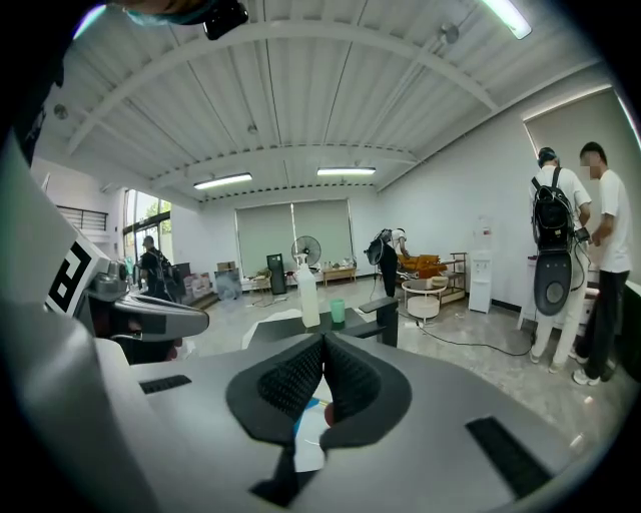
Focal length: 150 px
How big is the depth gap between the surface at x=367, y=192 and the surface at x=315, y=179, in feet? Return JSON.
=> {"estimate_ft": 2.7}
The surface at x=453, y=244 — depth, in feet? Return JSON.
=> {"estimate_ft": 8.2}
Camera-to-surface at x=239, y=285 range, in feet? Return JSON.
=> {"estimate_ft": 13.4}
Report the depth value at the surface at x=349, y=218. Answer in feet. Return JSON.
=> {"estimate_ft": 16.1}
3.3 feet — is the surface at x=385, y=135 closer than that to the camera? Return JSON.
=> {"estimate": false}
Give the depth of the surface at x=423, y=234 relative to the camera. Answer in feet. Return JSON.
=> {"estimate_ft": 10.8}
